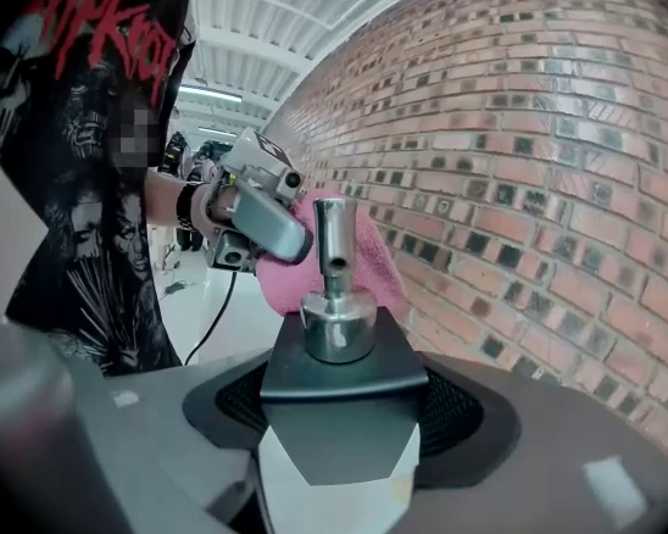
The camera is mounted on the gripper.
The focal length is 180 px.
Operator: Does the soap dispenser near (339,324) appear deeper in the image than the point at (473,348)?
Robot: Nope
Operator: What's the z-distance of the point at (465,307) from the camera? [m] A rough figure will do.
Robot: The camera is 0.36 meters from the point at (465,307).
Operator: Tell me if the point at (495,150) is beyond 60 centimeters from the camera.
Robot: Nope
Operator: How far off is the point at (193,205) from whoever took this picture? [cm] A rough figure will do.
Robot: It's roughly 20 centimeters from the lens.
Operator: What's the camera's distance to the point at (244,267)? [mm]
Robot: The camera is 207 millimeters from the point at (244,267).
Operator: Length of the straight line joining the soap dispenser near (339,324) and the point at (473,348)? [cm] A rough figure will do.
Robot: About 43 centimeters, straight-line.
